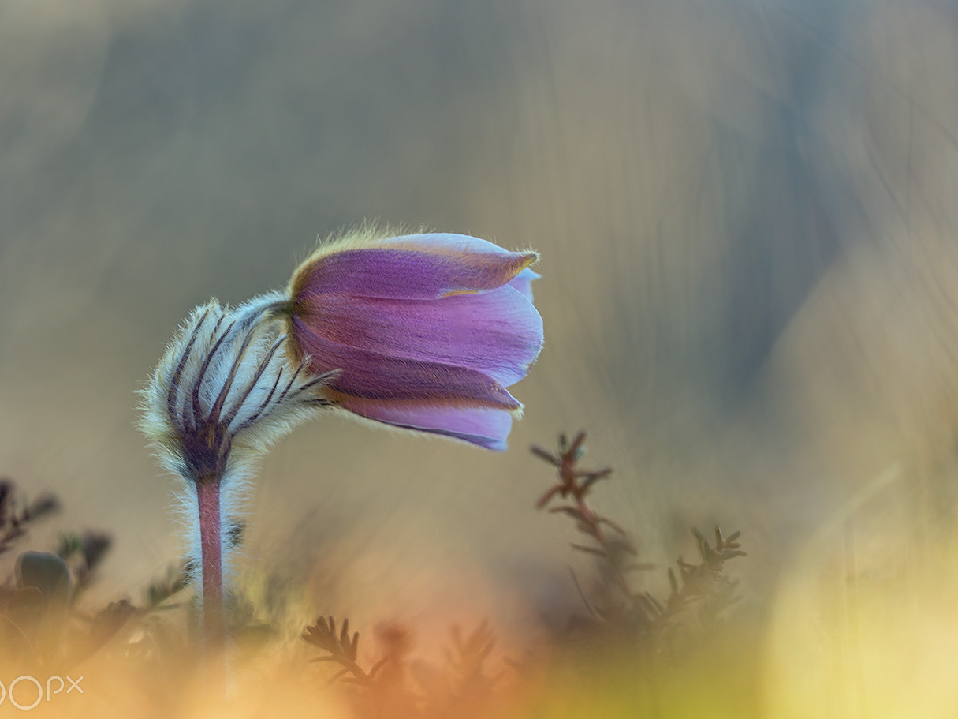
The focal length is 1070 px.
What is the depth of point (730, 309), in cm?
18.7
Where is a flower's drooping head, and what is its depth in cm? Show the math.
Location: (418, 331)
Endpoints: (288, 295), (534, 359)
Span in pixels = √((534 − 288)² + (359 − 295)²) = 254 px
Physical span ≈ 3.3 cm
Depth = focal length × physical span / span in pixels = 1070 × 3.3 / 254 = 13.9 cm
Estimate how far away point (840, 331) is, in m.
0.18
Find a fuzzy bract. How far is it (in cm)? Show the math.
Location: (224, 392)
Endpoints: (165, 463), (278, 328)
Span in pixels = √((278 − 165)² + (463 − 328)²) = 176 px
Physical span ≈ 2.2 cm
Depth = focal length × physical span / span in pixels = 1070 × 2.2 / 176 = 13.4 cm
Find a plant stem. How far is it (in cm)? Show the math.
Location: (212, 583)
Endpoints: (207, 481), (217, 692)
Span in pixels = √((217 − 207)² + (692 − 481)²) = 211 px
Physical span ≈ 2.4 cm
Depth = focal length × physical span / span in pixels = 1070 × 2.4 / 211 = 12.2 cm
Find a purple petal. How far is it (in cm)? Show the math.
Location: (434, 329)
Endpoints: (297, 317), (543, 336)
Span in pixels = √((543 − 297)² + (336 − 317)²) = 247 px
Physical span ≈ 3.2 cm
Depth = focal length × physical span / span in pixels = 1070 × 3.2 / 247 = 13.9 cm
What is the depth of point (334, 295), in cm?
13.8
